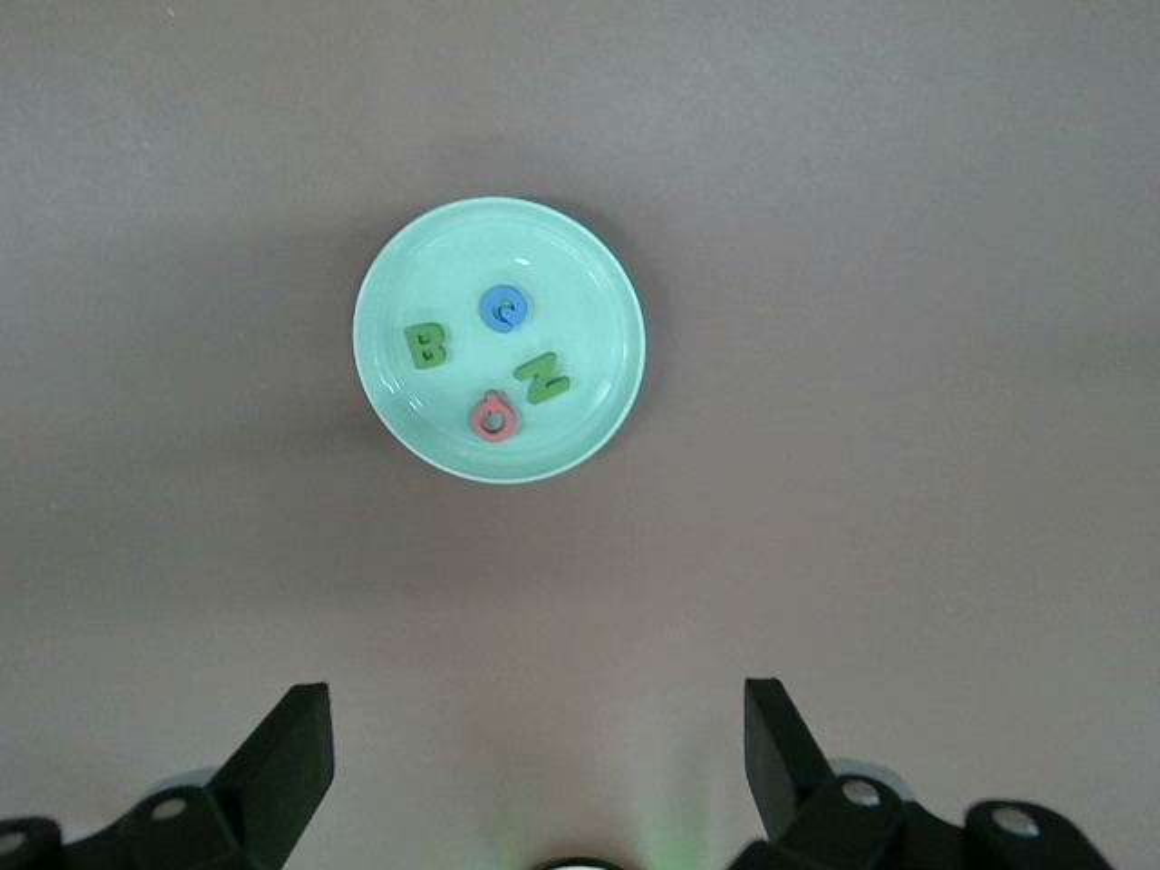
The breadth of the mint green plate at pixel (432,354) is about 20 centimeters.
From the viewpoint of this photo, the mint green plate at pixel (432,354) is 50 centimeters away.
